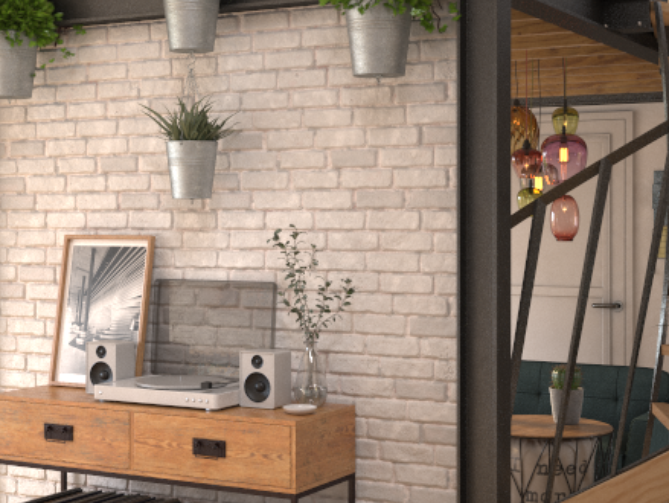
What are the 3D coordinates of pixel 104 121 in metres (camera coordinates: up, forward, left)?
(0.50, 5.15, 0.89)

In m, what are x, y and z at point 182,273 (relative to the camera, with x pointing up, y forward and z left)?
(-0.08, 5.00, 0.57)

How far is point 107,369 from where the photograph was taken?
15.9 ft

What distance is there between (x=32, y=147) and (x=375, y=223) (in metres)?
1.53

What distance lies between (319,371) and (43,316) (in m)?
1.33

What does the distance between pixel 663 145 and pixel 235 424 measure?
17.5 feet

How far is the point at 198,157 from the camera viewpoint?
4.68 meters

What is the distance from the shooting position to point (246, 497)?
16.1ft

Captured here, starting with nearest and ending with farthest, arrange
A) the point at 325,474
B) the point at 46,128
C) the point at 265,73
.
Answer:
the point at 325,474 < the point at 265,73 < the point at 46,128

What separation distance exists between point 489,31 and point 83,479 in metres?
2.34

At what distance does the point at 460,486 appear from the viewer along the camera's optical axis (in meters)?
4.43

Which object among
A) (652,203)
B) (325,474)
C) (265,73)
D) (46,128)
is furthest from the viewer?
(652,203)

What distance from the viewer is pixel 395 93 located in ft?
15.1

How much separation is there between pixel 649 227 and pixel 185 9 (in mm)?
5074

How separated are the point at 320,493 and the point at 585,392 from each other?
3.27 m

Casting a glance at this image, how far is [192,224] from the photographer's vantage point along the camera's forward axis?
196 inches

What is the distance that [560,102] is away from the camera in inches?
359

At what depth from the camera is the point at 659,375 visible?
5.38 meters

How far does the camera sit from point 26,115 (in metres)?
5.32

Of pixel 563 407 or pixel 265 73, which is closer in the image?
pixel 563 407

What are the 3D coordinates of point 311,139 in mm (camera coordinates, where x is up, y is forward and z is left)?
(394, 4741, 82)

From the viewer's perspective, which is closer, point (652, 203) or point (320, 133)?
point (320, 133)

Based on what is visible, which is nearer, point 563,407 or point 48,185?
point 563,407
